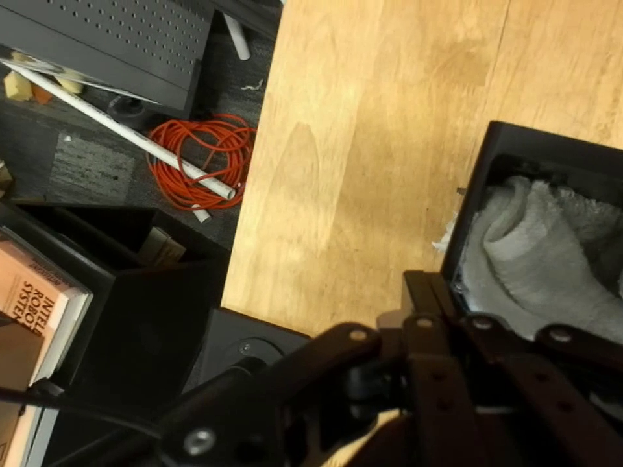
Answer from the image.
> How far does the spot at <583, 421> lie from the point of view of this shot (centimetres)?
It's about 8.0cm away.
> How far is the spot at <403, 123> away from the spot at <476, 24> (centimetres)?
Estimated: 7.4cm.
> Work out which of the spot at <252, 213> and the spot at <0, 311> is closer to the camera.
The spot at <252, 213> sits closer.
> I'm checking: the spot at <403, 123> further than 20cm from the camera?
Yep.
